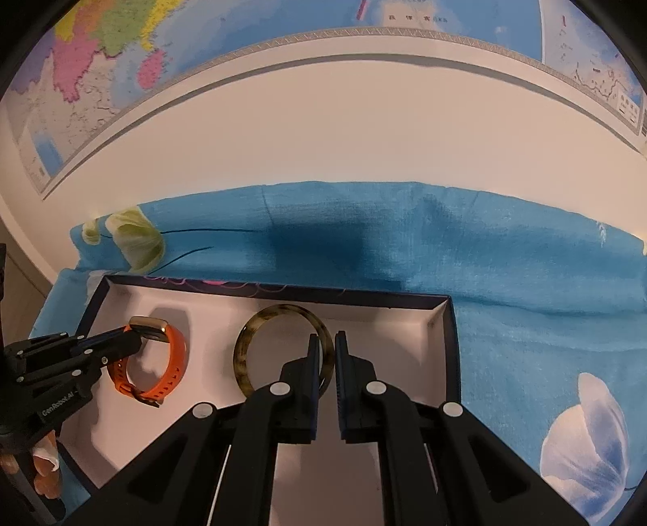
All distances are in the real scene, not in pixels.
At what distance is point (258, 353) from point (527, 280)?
0.21 meters

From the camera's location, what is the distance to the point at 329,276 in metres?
0.20

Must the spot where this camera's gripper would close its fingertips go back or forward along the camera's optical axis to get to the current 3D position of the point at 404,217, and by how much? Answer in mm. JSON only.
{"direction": "forward", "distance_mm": 35}

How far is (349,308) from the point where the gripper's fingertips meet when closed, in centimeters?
2.6

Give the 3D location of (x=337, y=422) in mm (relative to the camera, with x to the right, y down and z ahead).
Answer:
(6, 75, 116)

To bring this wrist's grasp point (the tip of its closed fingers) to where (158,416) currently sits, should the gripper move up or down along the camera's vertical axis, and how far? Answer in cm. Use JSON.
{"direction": "down", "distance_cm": 5.8}

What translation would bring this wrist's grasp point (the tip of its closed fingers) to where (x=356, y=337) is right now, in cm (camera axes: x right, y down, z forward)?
(1.7, -0.3, 1.3)

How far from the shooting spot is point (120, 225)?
23.2 cm

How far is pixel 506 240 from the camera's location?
0.15 meters

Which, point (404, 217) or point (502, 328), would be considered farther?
point (404, 217)

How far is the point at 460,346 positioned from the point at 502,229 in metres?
0.09

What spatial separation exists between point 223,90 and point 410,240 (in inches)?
6.92

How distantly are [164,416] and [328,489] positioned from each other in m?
0.12

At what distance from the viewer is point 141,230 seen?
0.23 metres

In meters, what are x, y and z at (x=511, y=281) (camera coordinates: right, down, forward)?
(0.144, 0.001, 0.152)

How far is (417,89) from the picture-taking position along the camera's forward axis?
10.9 centimetres

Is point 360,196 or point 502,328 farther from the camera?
point 360,196

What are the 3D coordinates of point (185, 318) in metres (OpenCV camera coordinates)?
(-0.105, 0.029, 0.164)

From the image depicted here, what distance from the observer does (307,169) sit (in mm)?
172

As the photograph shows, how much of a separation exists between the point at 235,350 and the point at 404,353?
0.330 ft

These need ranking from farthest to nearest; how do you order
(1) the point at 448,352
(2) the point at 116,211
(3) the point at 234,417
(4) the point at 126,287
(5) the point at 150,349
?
(2) the point at 116,211 → (4) the point at 126,287 → (5) the point at 150,349 → (1) the point at 448,352 → (3) the point at 234,417

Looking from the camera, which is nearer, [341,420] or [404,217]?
[341,420]

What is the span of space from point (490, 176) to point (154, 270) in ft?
1.18

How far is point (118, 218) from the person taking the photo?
0.23 m

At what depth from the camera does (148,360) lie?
148 millimetres

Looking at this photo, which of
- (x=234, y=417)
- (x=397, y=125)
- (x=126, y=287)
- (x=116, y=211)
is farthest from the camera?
(x=116, y=211)

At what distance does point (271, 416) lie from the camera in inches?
2.50
